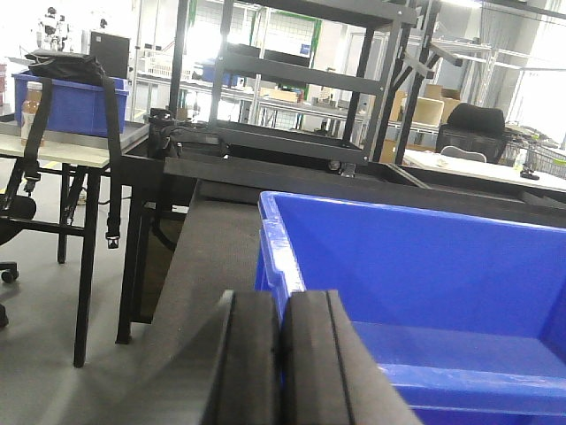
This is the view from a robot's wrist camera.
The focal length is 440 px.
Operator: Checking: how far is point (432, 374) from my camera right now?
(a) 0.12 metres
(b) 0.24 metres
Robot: (b) 0.24 metres
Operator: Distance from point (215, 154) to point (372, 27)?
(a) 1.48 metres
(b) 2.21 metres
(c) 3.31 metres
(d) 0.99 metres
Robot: (d) 0.99 metres
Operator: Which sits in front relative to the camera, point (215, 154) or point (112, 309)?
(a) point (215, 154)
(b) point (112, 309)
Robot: (a) point (215, 154)
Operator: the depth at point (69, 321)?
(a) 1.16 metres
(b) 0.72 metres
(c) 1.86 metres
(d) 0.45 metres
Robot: (c) 1.86 metres
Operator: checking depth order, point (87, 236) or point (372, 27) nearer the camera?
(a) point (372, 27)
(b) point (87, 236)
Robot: (b) point (87, 236)
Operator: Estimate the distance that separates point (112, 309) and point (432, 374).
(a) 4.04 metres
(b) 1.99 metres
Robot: (b) 1.99 metres
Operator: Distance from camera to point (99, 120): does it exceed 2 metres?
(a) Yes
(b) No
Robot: (b) No
